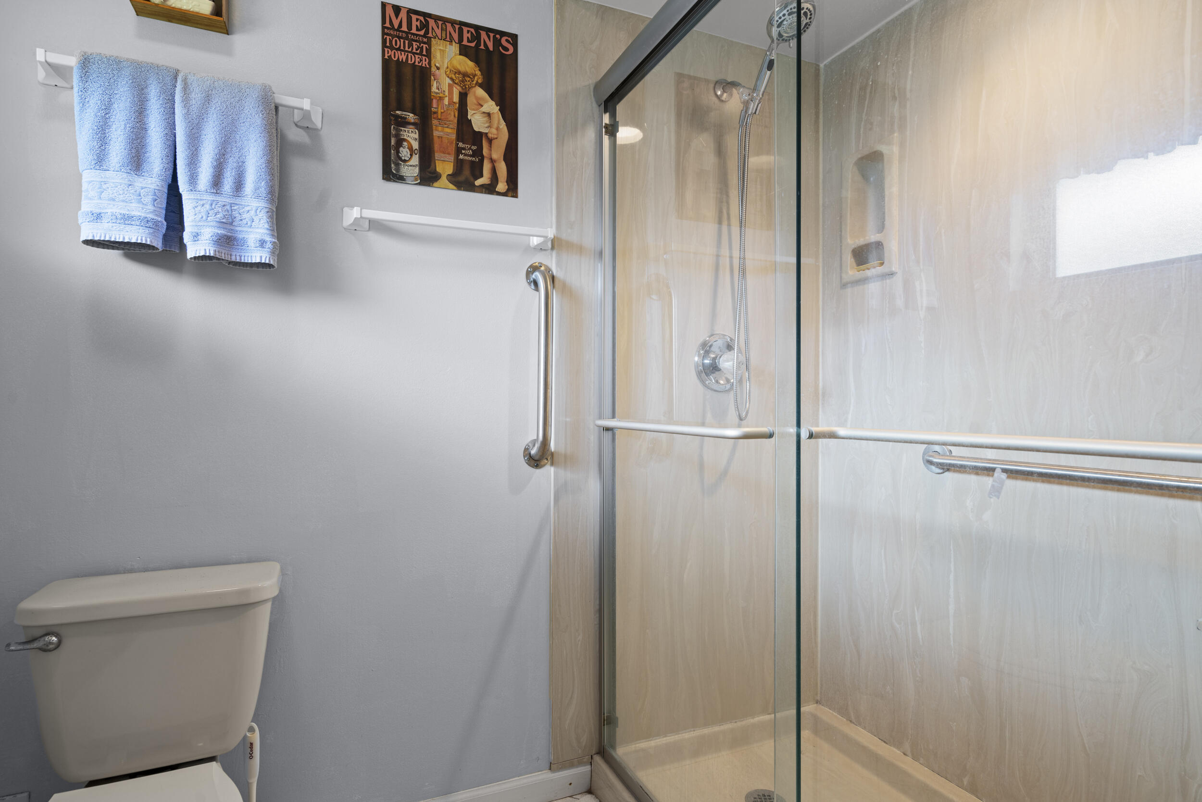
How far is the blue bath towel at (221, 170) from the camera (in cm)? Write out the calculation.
Edges: (226, 80), (228, 265)
Physical span ≈ 37.9 cm
Apparent span = √((228 − 226)² + (265 − 80)²) = 185 px
Focal length ≈ 600 px
Distance from the camera = focal length × physical span / apparent span = 600 × 37.9 / 185 = 122.9 cm
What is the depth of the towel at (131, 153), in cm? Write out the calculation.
Edges: (125, 59), (121, 249)
Physical span ≈ 36.8 cm
Apparent span = √((125 − 121)² + (249 − 59)²) = 190 px
Distance from the camera = focal length × physical span / apparent span = 600 × 36.8 / 190 = 116.2 cm
